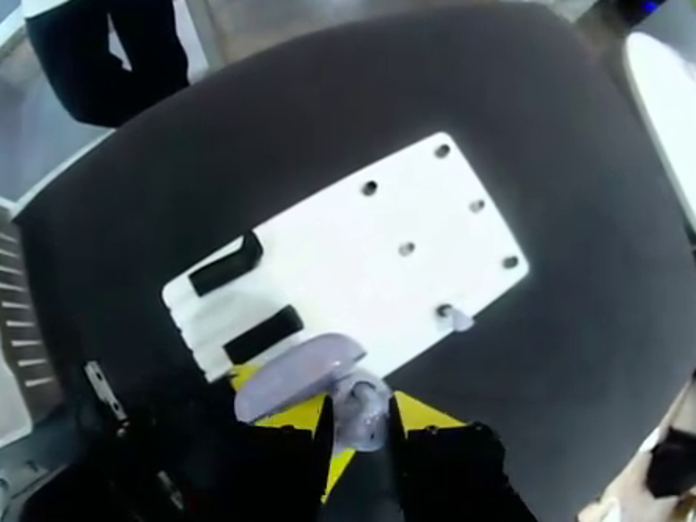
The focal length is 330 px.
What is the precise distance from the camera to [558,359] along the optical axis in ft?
0.90

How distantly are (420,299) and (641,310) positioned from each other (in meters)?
0.30

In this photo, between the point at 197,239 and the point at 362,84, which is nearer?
the point at 197,239

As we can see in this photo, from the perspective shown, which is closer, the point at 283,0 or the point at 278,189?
the point at 278,189

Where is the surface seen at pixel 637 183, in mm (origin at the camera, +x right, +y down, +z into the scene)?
(384, -113, 313)

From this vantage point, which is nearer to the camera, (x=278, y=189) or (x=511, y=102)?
(x=278, y=189)

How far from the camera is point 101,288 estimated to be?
250 millimetres

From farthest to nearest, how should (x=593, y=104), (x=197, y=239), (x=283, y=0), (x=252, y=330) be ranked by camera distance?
(x=283, y=0) → (x=593, y=104) → (x=197, y=239) → (x=252, y=330)

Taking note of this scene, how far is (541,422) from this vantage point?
0.860 ft

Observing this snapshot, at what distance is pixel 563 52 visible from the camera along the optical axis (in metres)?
0.34

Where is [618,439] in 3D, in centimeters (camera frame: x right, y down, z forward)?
(32.8, 21.7, 26.2)

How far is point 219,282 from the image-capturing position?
0.24 metres

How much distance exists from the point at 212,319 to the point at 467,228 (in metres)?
0.23

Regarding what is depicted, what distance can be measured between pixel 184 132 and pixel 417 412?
0.31 meters

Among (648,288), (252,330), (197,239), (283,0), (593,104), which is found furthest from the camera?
(283,0)

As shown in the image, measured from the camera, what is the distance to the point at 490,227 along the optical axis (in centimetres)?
28.2

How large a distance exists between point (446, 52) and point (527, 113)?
0.380 feet

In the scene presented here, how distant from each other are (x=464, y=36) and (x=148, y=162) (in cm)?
38.1

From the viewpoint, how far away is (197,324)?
0.25 meters

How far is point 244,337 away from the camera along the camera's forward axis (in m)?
0.23

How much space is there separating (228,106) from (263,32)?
3.765ft

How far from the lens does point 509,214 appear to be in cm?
29.1

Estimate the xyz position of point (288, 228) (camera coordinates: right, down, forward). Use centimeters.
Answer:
(-4.9, -2.6, 26.9)
